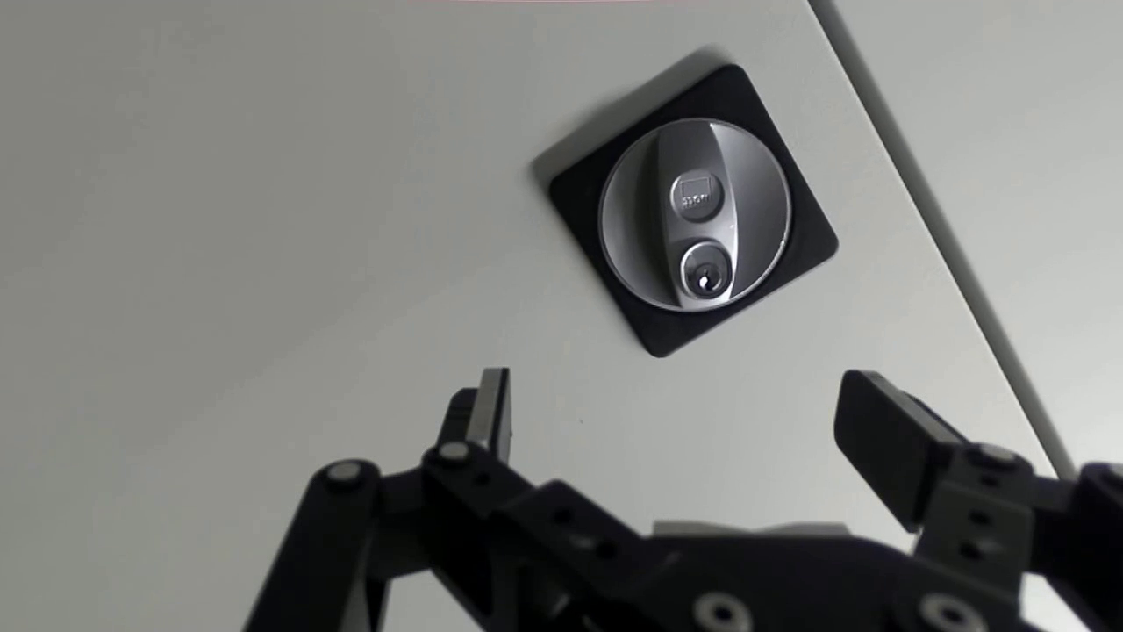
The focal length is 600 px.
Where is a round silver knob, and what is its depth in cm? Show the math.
Pixel: (695, 219)
Endpoints: (695, 118), (695, 312)
Size in the image = 312 − 118 = 194 px
Physical size ≈ 7.4 cm
Depth = focal length × physical size / size in the image = 600 × 7.4 / 194 = 22.9 cm
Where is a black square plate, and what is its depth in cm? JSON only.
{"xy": [586, 188], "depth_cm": 23.6}
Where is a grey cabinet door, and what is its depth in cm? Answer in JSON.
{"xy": [262, 262], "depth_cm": 24.5}
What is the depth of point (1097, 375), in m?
0.25
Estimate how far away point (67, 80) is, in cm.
23.1
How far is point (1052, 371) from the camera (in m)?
0.25
